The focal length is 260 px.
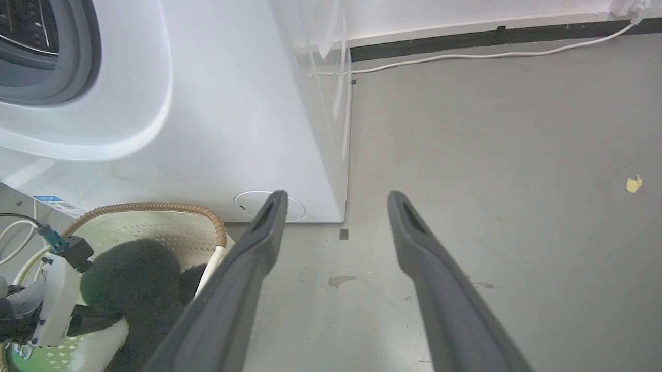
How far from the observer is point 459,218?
1.455 ft

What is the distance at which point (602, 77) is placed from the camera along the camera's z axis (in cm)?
54.4

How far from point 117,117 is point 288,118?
0.700ft

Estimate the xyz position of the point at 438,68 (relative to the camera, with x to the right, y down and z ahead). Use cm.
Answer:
(28.8, -30.4, 66.4)

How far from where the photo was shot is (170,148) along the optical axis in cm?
29.7

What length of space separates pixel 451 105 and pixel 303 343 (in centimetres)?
57.6

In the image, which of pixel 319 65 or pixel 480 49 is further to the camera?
pixel 480 49

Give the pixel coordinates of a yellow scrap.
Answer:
(633,183)

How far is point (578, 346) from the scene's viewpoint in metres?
0.31

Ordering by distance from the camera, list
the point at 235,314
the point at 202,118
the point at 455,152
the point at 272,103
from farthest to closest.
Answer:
1. the point at 455,152
2. the point at 202,118
3. the point at 272,103
4. the point at 235,314

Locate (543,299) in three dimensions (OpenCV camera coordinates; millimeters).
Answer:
(309, 169, 353)

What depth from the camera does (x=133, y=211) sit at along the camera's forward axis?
0.39 m

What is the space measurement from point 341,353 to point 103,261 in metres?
0.38

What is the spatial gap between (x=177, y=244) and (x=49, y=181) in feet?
0.75

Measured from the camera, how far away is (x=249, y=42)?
0.604 ft

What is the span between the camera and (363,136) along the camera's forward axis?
0.59 meters

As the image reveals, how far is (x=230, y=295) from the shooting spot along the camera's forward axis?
0.06 metres

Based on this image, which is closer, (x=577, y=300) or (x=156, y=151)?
(x=156, y=151)

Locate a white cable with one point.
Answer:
(491,55)
